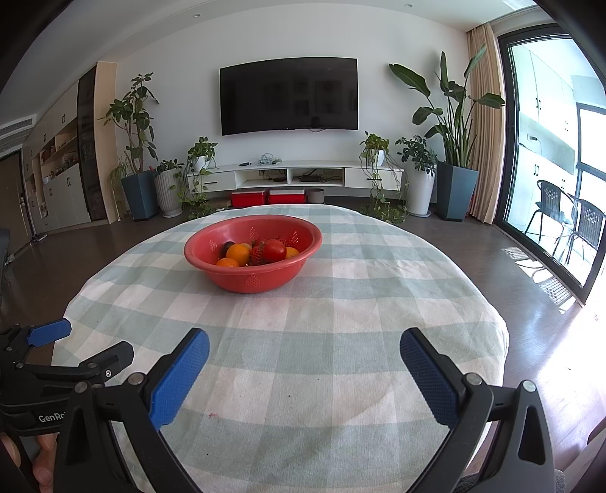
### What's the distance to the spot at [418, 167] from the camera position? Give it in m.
From the viewpoint of this photo, the spot at [418, 167] is 1.74 metres away.

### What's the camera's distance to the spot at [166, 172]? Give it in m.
Seen from the camera, the spot at [166, 172] lies at a depth of 1.90 metres.

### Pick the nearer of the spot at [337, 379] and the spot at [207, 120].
Measured from the camera, the closer of the spot at [337, 379] and the spot at [207, 120] is the spot at [337, 379].

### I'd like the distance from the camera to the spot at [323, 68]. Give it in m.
The camera sees the spot at [323, 68] at a depth of 1.60 metres.

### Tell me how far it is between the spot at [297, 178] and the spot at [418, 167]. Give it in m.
The Euclidean distance from the spot at [297, 178] to the spot at [418, 167] measures 1.14 metres.

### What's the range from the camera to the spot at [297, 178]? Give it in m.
The camera sees the spot at [297, 178] at a depth of 2.13 metres.

